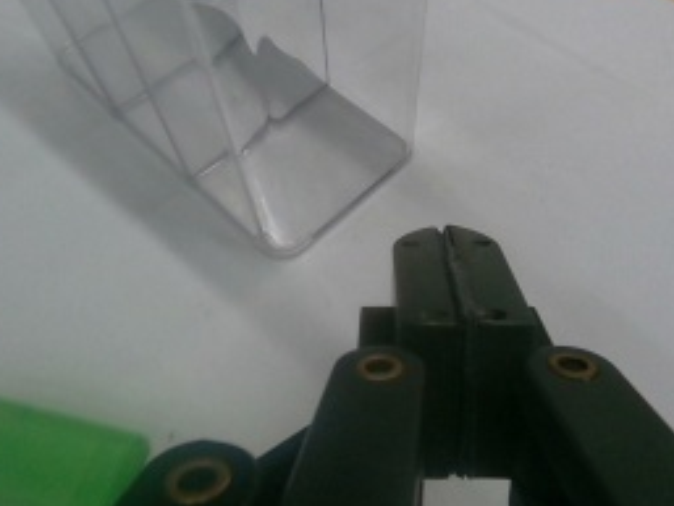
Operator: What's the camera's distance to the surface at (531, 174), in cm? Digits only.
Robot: 17.6
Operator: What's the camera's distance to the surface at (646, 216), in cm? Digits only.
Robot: 16.6
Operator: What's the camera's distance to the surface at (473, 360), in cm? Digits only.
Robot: 7.6
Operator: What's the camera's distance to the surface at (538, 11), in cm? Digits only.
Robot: 21.6
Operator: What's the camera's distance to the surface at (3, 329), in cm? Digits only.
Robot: 16.1
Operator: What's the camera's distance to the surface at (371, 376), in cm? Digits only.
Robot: 7.1
